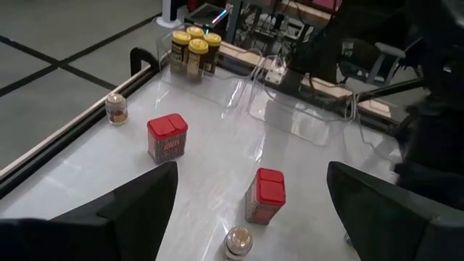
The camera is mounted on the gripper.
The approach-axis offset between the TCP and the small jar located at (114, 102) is 0.364 m.
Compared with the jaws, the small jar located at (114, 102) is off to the left.
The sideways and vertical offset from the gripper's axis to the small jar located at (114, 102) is 0.250 m to the left and 0.048 m down.
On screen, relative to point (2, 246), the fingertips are higher.
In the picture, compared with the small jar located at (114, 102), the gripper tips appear lower.
